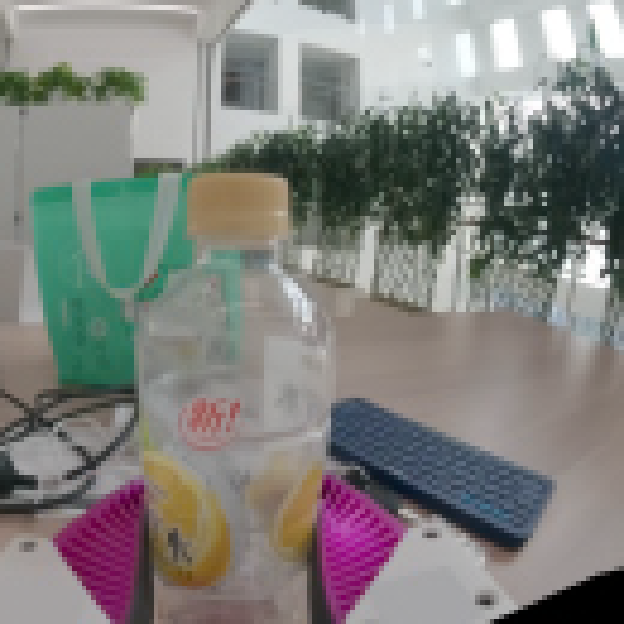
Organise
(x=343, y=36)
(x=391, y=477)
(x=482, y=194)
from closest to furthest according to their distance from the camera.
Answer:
(x=391, y=477) → (x=482, y=194) → (x=343, y=36)

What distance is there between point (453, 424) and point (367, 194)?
3.086 meters

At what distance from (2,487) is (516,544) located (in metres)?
0.302

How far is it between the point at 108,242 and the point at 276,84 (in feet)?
23.666

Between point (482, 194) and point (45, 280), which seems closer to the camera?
point (45, 280)

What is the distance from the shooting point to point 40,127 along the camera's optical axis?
2164 mm

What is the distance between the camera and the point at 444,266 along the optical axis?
275.0 centimetres

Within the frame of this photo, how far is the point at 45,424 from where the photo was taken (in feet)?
0.868

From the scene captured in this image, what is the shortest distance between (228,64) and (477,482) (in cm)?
758.2

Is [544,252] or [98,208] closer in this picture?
[98,208]

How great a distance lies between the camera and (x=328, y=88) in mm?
6505

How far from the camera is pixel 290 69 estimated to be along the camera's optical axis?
6.346 metres

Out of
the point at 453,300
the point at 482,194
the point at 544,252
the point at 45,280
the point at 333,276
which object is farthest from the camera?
the point at 333,276

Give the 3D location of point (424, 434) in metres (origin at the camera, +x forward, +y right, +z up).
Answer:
(0.312, 0.091, -0.094)

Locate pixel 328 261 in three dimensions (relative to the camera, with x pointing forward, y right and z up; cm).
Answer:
(381.6, 16.2, 45.7)

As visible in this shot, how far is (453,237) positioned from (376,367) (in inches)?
92.57

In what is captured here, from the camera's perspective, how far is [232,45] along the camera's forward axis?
619.6cm

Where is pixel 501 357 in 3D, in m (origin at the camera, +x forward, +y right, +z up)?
(0.609, 0.302, -0.069)

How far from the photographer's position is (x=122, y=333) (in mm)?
397

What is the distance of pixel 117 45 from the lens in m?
5.895

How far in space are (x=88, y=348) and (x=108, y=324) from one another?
3.5 centimetres

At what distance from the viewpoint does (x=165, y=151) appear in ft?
21.531

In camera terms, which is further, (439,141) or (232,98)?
(232,98)
